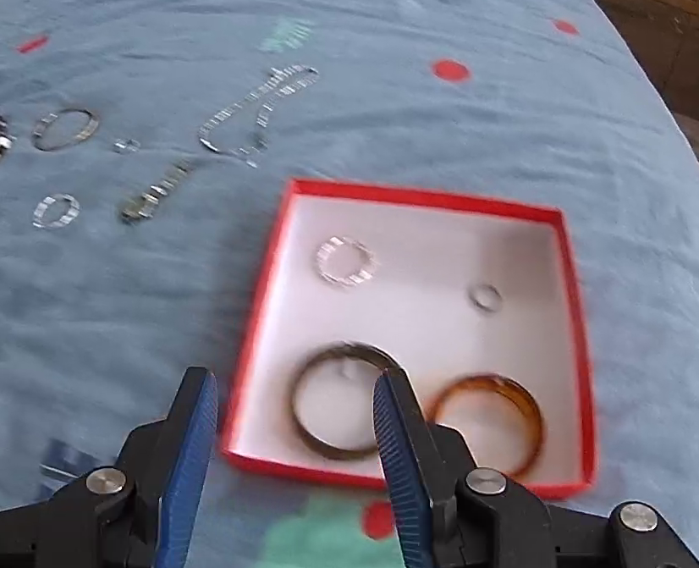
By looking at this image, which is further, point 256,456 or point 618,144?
point 618,144

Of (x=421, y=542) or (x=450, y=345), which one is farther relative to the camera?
(x=450, y=345)

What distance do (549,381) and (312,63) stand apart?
0.418 meters

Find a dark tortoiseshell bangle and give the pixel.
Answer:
(340, 402)

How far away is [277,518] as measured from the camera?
0.265 meters

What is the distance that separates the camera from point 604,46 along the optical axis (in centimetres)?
68.8

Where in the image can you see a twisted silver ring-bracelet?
(344, 261)

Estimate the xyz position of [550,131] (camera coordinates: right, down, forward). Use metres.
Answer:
(0.208, -0.151, 0.490)

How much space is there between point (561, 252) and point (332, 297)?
167mm

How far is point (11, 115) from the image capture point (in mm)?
465

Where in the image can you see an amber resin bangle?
(491, 421)

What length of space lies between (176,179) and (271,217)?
0.313ft

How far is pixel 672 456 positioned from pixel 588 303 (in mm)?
130

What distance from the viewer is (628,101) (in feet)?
1.880

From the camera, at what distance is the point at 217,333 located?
1.079 ft

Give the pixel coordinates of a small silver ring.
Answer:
[487, 297]

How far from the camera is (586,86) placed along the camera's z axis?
0.575 m

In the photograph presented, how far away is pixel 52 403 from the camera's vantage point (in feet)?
0.959

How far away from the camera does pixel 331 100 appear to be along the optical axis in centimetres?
50.1

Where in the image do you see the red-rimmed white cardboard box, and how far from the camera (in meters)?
[573, 282], 0.330 meters

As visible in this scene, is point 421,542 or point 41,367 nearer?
point 421,542

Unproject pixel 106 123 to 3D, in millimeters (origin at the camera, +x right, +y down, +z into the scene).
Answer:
(-240, -159, 460)
